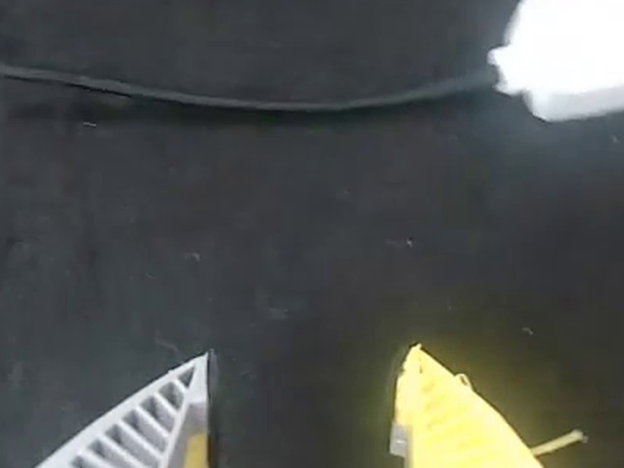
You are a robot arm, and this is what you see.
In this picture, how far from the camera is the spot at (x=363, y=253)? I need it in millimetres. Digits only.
175
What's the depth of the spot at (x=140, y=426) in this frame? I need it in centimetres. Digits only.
10.5
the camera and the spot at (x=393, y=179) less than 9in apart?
yes
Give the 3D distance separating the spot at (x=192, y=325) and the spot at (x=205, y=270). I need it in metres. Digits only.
0.013
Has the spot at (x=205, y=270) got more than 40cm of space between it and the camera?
no
